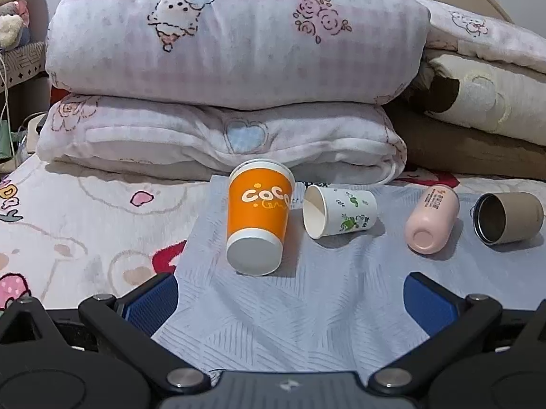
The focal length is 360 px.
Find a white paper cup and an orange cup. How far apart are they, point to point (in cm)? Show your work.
White paper cup: at (331, 211), depth ≈ 41.2 cm
Orange cup: at (259, 194), depth ≈ 40.1 cm
Gap in the image plane ≈ 8.4 cm
Depth gap = 41.2 − 40.1 = 1.1 cm
Total distance = √(gap in the image plane² + depth gap²) = √(8.4² + 1.1²) = 8.5 cm
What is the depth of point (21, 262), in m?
0.33
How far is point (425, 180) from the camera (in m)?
0.68
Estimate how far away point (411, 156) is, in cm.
68.0
